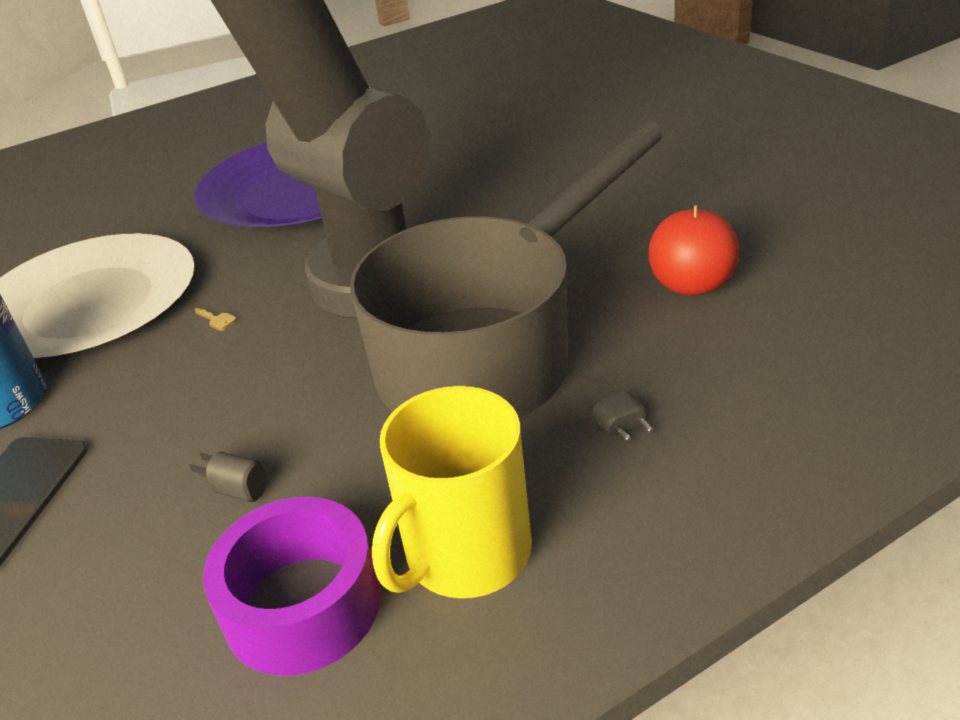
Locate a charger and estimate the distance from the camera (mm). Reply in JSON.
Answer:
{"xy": [233, 475], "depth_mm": 644}

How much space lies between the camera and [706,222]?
77.1 cm

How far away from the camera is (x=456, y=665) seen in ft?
1.758

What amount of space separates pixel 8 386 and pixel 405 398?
33.5cm

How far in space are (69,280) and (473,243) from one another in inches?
17.76

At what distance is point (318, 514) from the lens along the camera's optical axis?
0.580 metres

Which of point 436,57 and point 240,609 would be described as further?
point 436,57

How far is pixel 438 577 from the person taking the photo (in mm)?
567

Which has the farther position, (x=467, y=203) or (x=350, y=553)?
(x=467, y=203)

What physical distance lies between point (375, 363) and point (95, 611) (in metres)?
0.261

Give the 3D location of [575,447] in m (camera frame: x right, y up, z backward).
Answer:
(0.071, -0.065, -0.672)

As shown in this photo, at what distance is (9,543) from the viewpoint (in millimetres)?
644

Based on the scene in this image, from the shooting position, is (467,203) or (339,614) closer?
(339,614)

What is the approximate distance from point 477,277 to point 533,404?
0.153 meters

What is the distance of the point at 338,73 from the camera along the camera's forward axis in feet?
2.335

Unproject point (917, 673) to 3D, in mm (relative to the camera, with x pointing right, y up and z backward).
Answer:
(583, -418, -1200)

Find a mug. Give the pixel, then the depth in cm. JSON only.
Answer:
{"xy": [457, 514], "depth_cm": 52.6}

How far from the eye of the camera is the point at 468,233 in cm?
77.8

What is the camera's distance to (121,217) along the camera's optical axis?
105.2cm
